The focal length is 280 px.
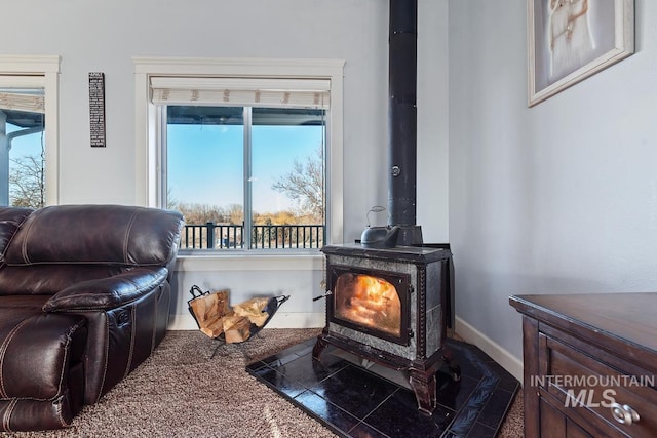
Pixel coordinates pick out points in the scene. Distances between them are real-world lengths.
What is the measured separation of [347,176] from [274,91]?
972 mm

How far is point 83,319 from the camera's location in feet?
4.21

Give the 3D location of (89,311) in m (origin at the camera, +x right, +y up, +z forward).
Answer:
(-1.13, -0.44, 1.30)

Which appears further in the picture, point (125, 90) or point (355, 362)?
point (125, 90)

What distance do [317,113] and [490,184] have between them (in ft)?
5.11

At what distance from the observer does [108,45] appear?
2.28m

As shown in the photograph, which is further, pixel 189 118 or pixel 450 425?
pixel 189 118

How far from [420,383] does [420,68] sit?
233 cm

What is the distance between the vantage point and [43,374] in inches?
45.0

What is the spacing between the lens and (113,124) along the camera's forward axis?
2289 millimetres

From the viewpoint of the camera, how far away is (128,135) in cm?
230

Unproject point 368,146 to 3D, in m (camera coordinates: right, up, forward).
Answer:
(0.34, 0.63, 2.37)

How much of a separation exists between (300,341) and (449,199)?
1657 millimetres

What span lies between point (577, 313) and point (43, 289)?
2.64 meters

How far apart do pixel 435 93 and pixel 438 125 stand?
0.27m

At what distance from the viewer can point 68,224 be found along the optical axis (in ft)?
6.12

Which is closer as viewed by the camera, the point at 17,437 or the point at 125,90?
the point at 17,437

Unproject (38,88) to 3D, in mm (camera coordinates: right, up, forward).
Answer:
(-2480, 1115, 2357)

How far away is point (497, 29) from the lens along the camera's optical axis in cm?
176

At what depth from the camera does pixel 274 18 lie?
2.32m

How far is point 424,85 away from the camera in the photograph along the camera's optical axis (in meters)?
2.34
